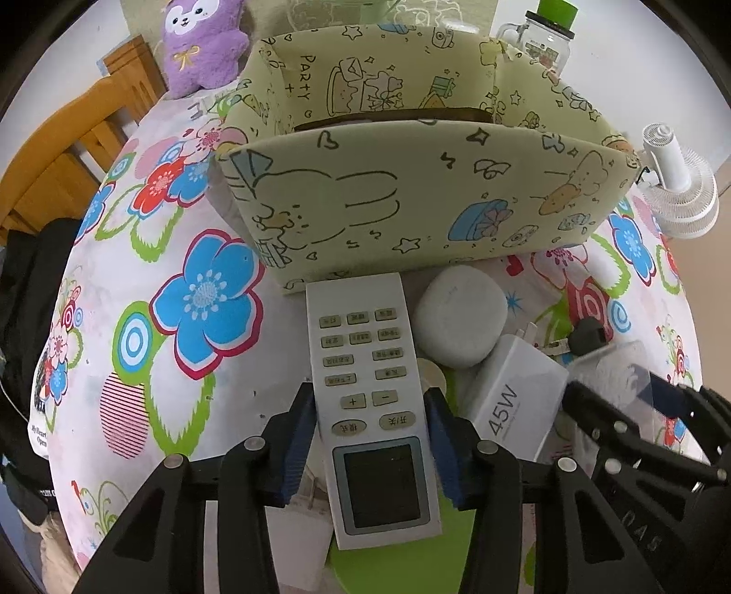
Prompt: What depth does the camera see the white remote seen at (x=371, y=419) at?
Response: Roughly 10.4 cm.

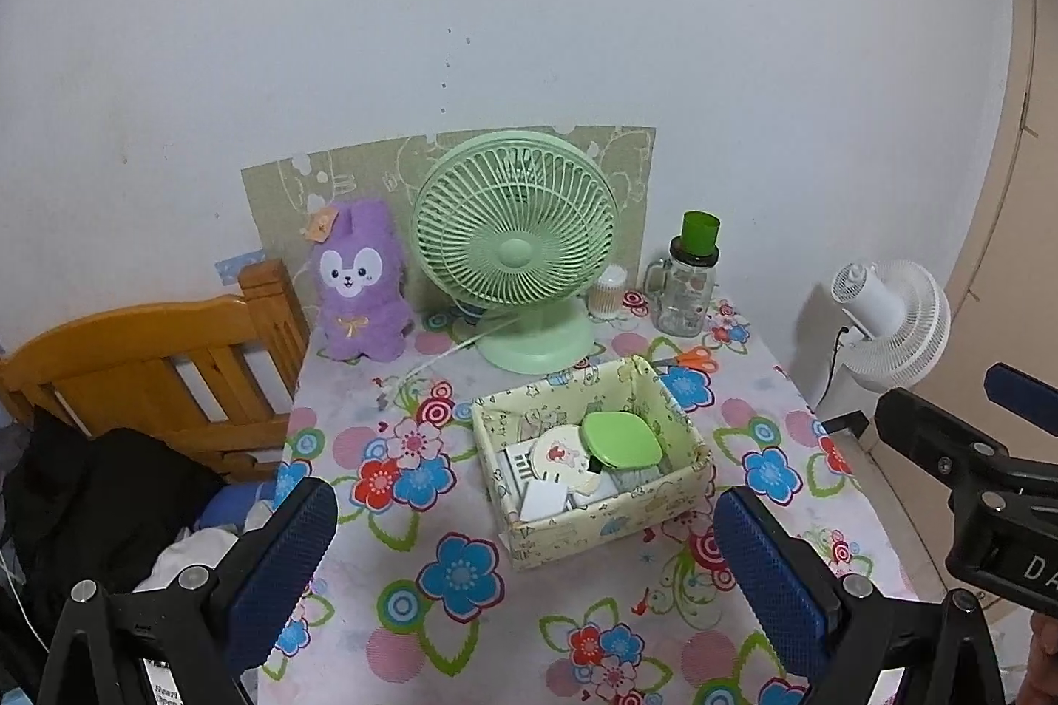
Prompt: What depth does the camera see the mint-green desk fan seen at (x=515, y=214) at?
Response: Roughly 41.5 cm.

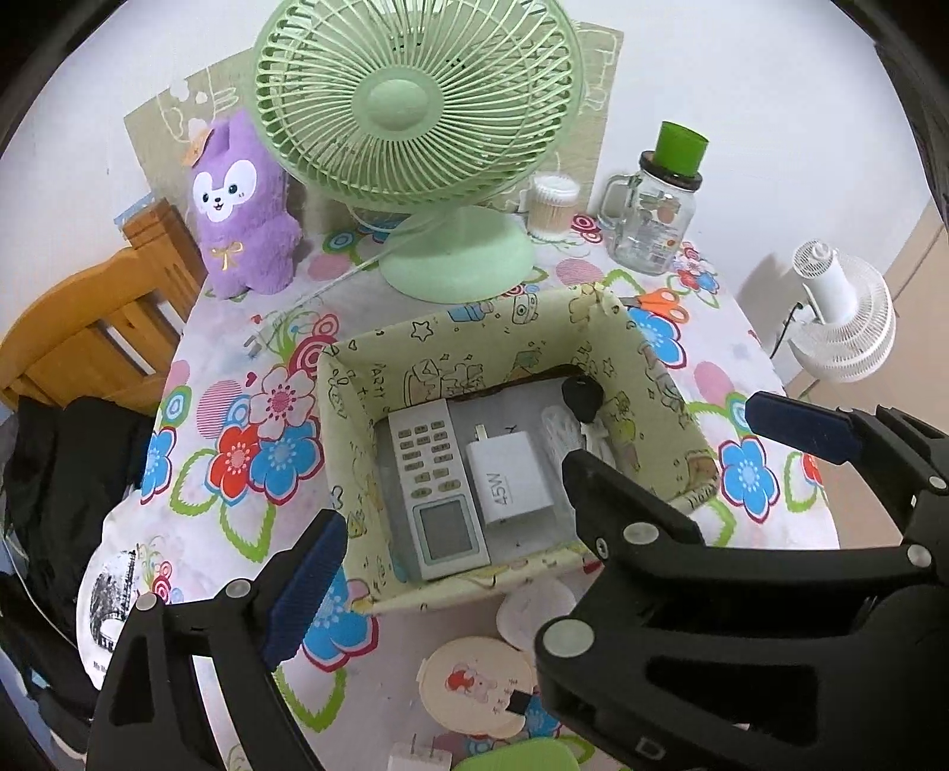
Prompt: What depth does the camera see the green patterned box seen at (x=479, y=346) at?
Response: Roughly 23.7 cm.

